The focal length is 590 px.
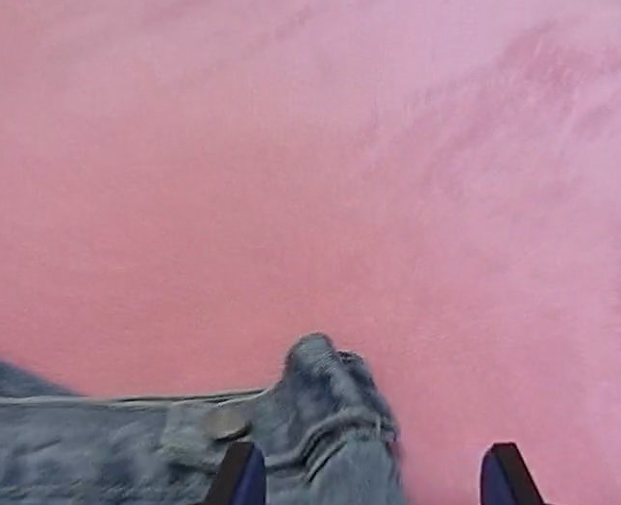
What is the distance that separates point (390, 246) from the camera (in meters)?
0.248

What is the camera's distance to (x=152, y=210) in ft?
0.919

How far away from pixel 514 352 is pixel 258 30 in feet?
1.033

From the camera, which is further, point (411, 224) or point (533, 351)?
point (411, 224)

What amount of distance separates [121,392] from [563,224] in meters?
0.200

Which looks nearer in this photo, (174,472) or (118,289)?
(174,472)

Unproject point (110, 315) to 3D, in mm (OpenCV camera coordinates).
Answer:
(-84, 25, 236)

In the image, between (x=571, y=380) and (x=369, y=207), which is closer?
(x=571, y=380)

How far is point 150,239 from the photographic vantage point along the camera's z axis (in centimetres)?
26.5

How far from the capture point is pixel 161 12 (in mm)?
473

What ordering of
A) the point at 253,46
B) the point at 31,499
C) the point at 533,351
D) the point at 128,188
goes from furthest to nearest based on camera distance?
the point at 253,46 > the point at 128,188 > the point at 533,351 > the point at 31,499

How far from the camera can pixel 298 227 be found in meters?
0.262

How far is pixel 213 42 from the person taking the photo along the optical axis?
40.9 cm

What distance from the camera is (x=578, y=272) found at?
0.751ft

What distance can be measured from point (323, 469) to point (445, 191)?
0.152 metres

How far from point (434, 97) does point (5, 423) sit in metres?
0.276

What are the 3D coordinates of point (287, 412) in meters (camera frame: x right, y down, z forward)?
(-0.008, 0.051, 0.185)

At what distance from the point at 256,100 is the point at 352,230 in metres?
0.128

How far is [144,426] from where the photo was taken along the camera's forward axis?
0.638ft

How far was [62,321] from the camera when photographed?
0.236 m

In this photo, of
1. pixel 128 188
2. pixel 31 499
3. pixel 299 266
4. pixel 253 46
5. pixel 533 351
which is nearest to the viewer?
pixel 31 499

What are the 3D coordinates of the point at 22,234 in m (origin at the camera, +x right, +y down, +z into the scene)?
(-0.149, -0.012, 0.280)

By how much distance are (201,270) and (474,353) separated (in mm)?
117
